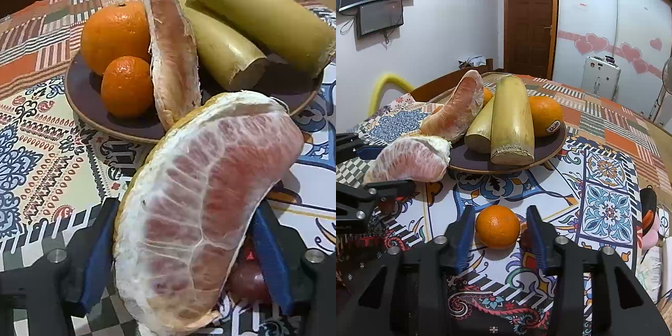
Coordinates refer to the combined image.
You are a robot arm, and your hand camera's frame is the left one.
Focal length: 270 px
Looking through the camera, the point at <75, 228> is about 0.141 m away.
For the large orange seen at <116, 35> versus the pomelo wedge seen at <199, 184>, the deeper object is the large orange.
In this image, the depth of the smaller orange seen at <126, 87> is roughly 0.142 m.
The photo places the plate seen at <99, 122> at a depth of 0.152 m.
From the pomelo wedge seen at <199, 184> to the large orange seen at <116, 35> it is 0.114 m.
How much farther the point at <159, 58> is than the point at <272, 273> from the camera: 0.047 m.
